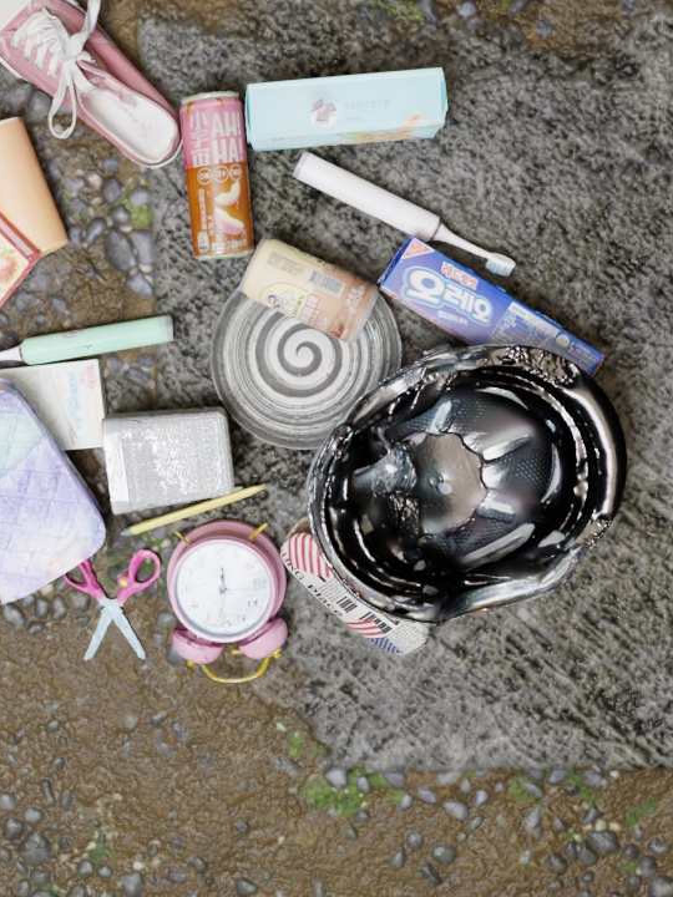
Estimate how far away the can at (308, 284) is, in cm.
103.5
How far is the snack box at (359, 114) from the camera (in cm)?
102.8
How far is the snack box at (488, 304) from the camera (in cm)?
104.4
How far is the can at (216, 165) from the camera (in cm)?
105.1
